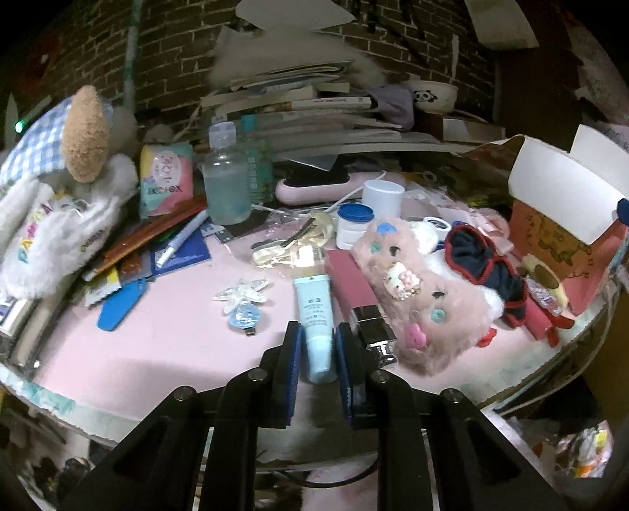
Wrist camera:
How far is the point at 440,342 from me, looking through this camera? A rough figure will do.
Approximately 10 centimeters
Determine whether the point at 258,299 is located at a distance greater than 9 centimeters from the camera.
Yep
How far back from the point at 322,324 is the point at 131,151 along the optical axis? A rough figure will do.
Approximately 8 centimeters
Seen from the camera, which is farther off, the point at 448,223 or the point at 311,73?
The point at 311,73
What's the camera depth reading for the point at 245,438? A rough figure will do.
Approximately 5 centimeters
